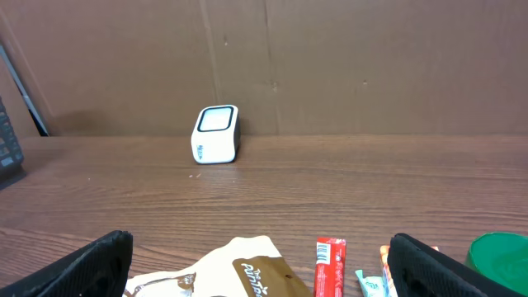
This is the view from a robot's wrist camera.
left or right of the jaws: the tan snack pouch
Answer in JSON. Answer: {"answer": "left"}
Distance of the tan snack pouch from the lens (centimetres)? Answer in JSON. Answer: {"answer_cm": 27.3}
